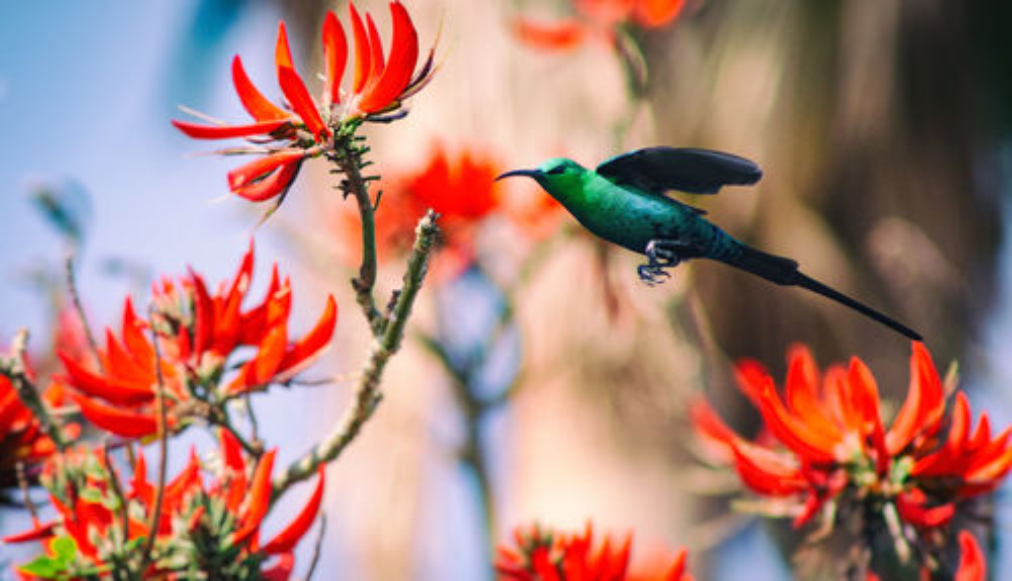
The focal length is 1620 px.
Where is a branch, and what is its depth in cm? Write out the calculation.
Pixel: (373, 363)
Edge pixels: (276, 496), (436, 215)
Apparent size = sqrt((436 - 276)^2 + (496 - 215)^2) = 323 px
Actual size: about 17.8 cm
Depth = focal length * actual size / apparent size = 1620 * 17.8 / 323 = 89.3 cm
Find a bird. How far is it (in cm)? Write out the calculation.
Pixel: (666, 219)
Edge pixels: (500, 175), (917, 333)
Apparent size = sqrt((917 - 500)^2 + (333 - 175)^2) = 446 px
Actual size: about 20.1 cm
Depth = focal length * actual size / apparent size = 1620 * 20.1 / 446 = 73.0 cm
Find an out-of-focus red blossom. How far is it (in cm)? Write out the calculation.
Pixel: (193, 351)
Edge pixels: (69, 395), (332, 300)
Apparent size = sqrt((332 - 69)^2 + (395 - 300)^2) = 280 px
Actual size: about 16.2 cm
Depth = focal length * actual size / apparent size = 1620 * 16.2 / 280 = 93.7 cm
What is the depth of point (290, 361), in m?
0.941
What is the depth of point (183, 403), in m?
0.936
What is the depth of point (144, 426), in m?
0.911
